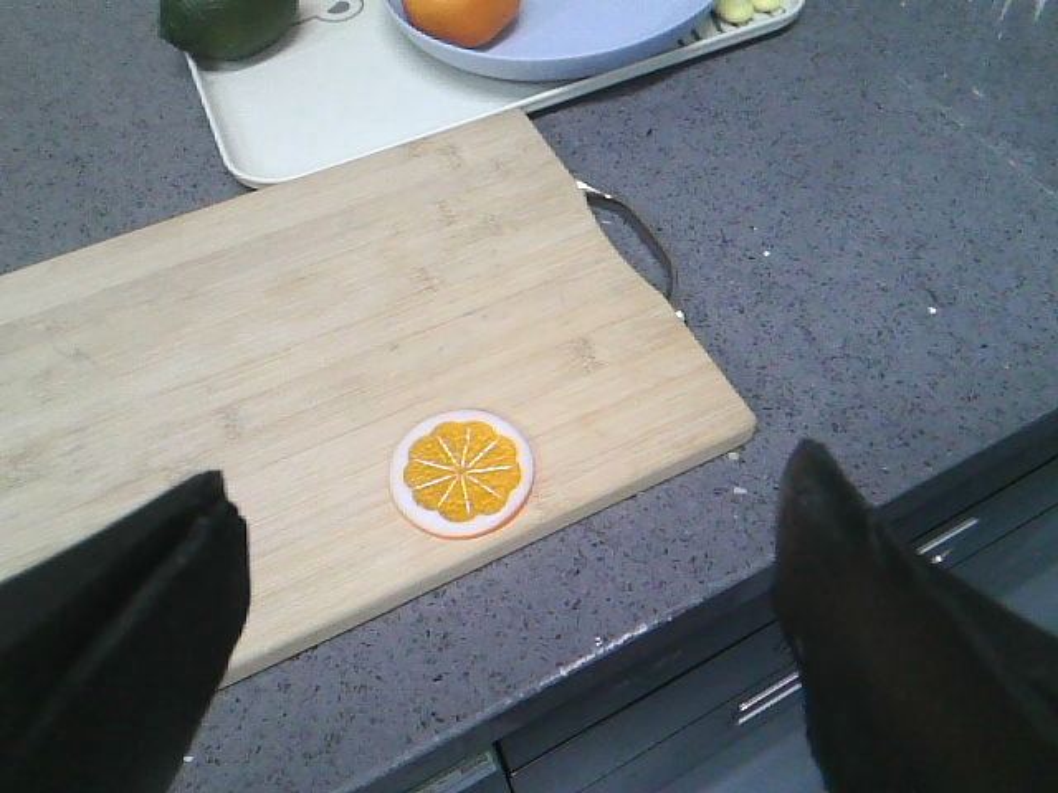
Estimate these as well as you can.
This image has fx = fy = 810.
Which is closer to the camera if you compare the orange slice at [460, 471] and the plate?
orange slice
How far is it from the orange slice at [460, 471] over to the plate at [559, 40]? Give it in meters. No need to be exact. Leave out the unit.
0.33
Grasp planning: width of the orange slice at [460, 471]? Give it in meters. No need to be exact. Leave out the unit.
0.06
